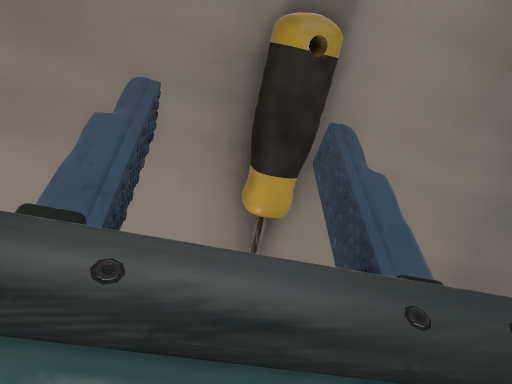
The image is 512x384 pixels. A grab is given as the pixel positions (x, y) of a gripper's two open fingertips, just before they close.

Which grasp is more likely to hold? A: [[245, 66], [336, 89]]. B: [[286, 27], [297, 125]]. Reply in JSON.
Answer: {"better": "A", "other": "too_narrow"}

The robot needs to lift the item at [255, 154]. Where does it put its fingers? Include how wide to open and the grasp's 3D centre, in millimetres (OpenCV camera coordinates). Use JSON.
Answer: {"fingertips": [[232, 109], [331, 130]], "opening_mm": 54, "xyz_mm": [14, -38, 211]}

